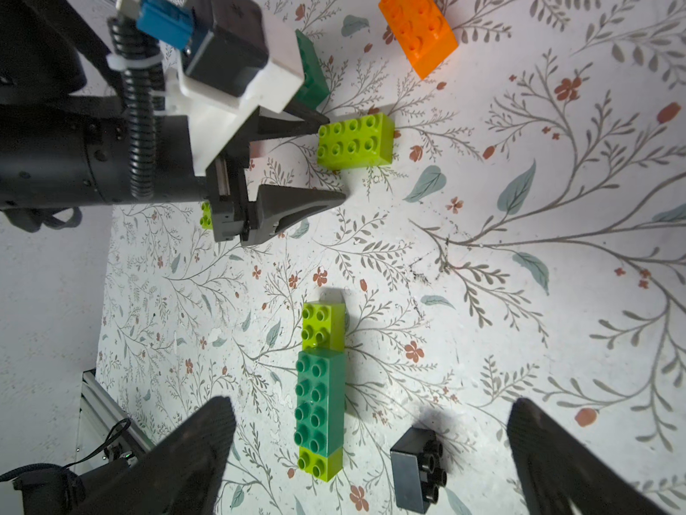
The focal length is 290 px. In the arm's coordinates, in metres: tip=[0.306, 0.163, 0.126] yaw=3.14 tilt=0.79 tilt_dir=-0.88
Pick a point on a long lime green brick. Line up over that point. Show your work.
Long lime green brick: at (353, 142)
Spot straight below the gripper: (468, 352)
Offset right in the image ≈ -0.079 m
Offset up in the image ≈ 0.146 m
Image right, in the arm's axes = (cos(yaw), sin(yaw)) = (cos(3.14), sin(3.14)) = (-1.000, 0.002)
Image up, in the arm's axes = (-sin(yaw), cos(yaw)) = (-0.002, -1.000)
Move = offset right × image right + offset up × image up = -0.079 × (-1.000, 0.002) + 0.146 × (-0.002, -1.000) = (0.079, -0.146) m
Goal = tip + move = (0.306, 0.163) + (0.079, -0.146) = (0.385, 0.017) m
Distance to move = √(0.079² + (-0.146)²) = 0.166 m
Lined up already (within 0.02 m)? 0.166 ≥ 0.02, so no
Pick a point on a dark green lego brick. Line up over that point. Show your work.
Dark green lego brick: at (321, 363)
Spot straight below the gripper: (468, 352)
Offset right in the image ≈ -0.094 m
Offset up in the image ≈ -0.012 m
Image right, in the arm's axes = (cos(yaw), sin(yaw)) = (cos(3.14), sin(3.14)) = (-1.000, 0.002)
Image up, in the arm's axes = (-sin(yaw), cos(yaw)) = (-0.002, -1.000)
Move = offset right × image right + offset up × image up = -0.094 × (-1.000, 0.002) + (-0.012) × (-0.002, -1.000) = (0.094, 0.012) m
Goal = tip + move = (0.306, 0.163) + (0.094, 0.012) = (0.400, 0.175) m
Distance to move = √(0.094² + 0.012²) = 0.095 m
Lined up already (within 0.02 m)? 0.095 ≥ 0.02, so no
